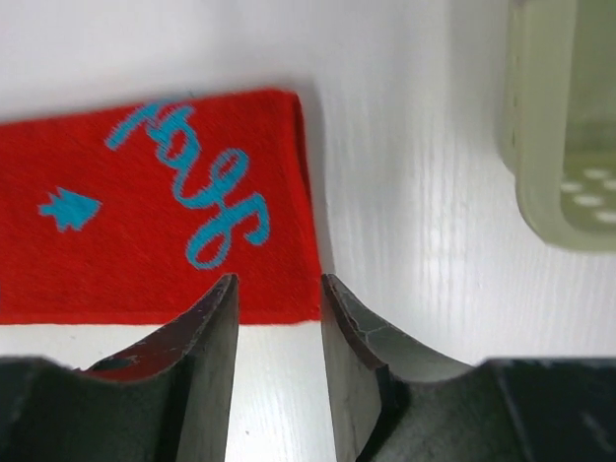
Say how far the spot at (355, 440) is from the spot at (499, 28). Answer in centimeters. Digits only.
16.9
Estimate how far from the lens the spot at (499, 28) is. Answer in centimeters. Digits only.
17.6
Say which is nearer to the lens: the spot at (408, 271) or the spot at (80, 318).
spot at (408, 271)
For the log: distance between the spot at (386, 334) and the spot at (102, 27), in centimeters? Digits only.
20.1
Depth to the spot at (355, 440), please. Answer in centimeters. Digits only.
7.9
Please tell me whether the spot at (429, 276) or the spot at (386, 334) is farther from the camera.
spot at (429, 276)
